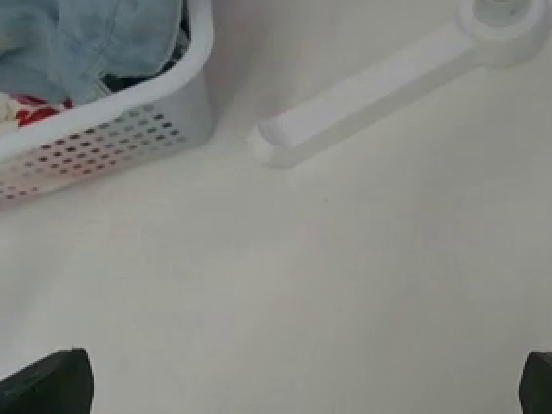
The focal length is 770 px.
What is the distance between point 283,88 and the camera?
1.875 feet

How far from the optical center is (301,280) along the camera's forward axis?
0.48 metres

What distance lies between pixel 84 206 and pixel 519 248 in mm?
312

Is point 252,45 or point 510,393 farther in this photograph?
point 252,45

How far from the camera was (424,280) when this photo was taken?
0.46m

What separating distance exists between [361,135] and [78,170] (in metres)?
0.20

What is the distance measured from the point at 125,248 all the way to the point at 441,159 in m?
0.23

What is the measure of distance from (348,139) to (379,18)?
108 millimetres

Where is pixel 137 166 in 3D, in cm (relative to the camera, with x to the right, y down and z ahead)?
(-10.2, -2.9, 57.5)

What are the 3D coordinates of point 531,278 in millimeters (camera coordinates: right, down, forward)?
(150, 42, 440)

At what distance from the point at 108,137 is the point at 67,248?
9.3 centimetres

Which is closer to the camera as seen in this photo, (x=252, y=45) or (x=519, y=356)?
(x=519, y=356)

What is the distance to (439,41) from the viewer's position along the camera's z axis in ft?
1.72

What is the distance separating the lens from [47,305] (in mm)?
536

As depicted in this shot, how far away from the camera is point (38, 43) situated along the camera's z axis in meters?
0.57

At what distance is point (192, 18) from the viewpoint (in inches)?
19.54

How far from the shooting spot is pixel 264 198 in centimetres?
52.6

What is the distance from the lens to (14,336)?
1.741 ft

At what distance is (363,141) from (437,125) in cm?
5.1

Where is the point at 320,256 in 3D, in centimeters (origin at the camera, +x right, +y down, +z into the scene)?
(2.9, 3.2, 48.9)
